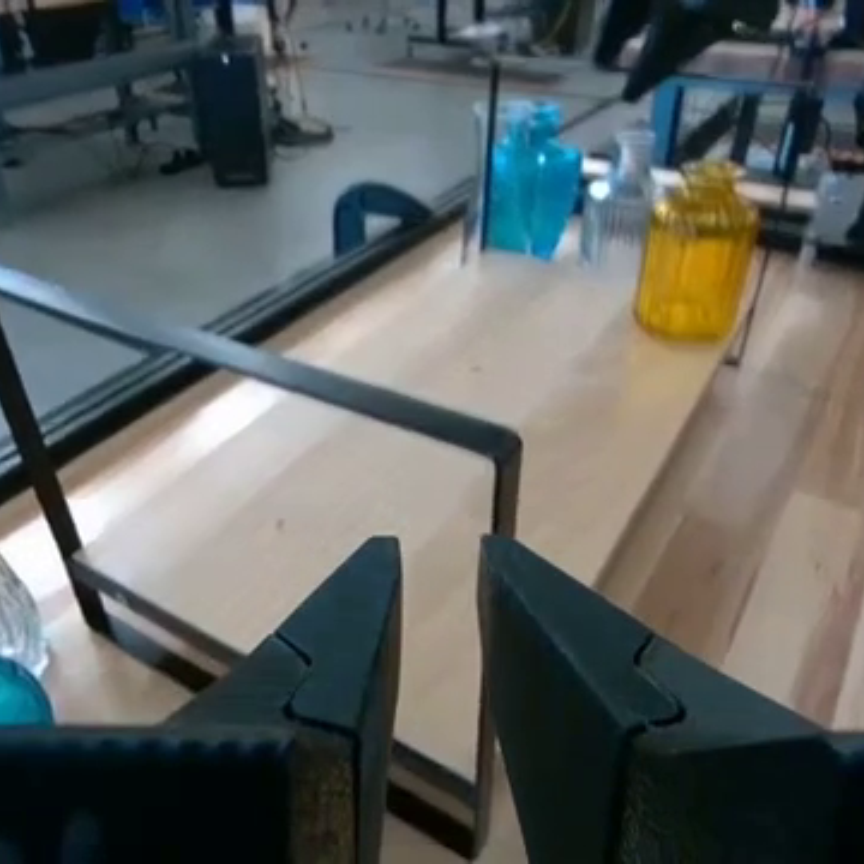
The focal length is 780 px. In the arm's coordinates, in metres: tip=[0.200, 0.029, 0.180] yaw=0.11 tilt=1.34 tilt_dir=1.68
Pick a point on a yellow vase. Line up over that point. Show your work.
Yellow vase: at (704, 219)
Spot straight below the gripper: below the image
Gap right in the image: about 0.170 m
Gap up in the image: about 0.343 m
Image right, in the arm's axes = (cos(yaw), sin(yaw)) = (cos(0.11), sin(0.11)) = (0.994, 0.110)
Image up, in the arm's axes = (-sin(yaw), cos(yaw)) = (-0.110, 0.994)
Move = gap right * image right + gap up * image up = 0.170 * (0.994, 0.110) + 0.343 * (-0.110, 0.994) = (0.131, 0.360) m
New position = tip + move = (0.200, 0.029) + (0.131, 0.360) = (0.331, 0.389) m
Length of the move = sqrt(0.131^2 + 0.360^2) = 0.383 m
Lined up before moving (within 0.02 m)? 0.383 >= 0.02, so no
